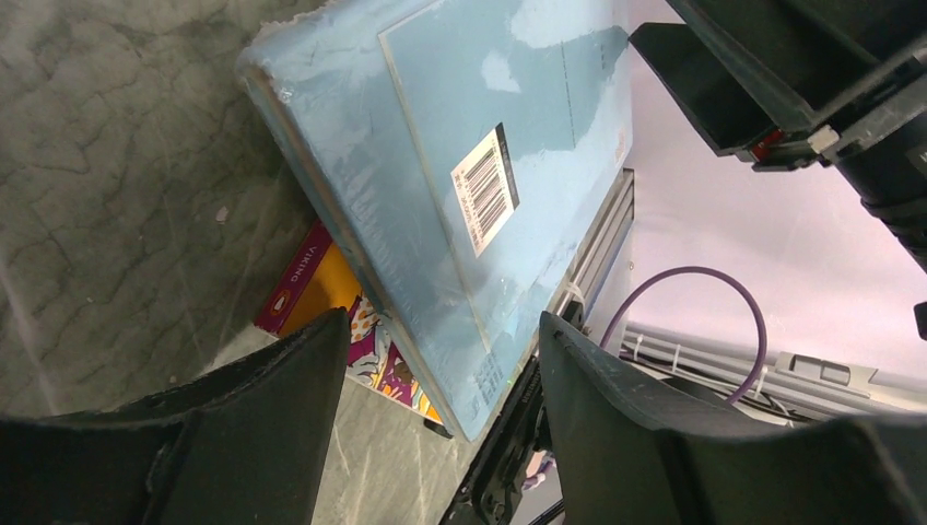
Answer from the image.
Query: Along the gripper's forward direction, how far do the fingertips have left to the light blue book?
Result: 3.6 cm
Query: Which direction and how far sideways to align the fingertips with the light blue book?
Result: 0.1 cm right
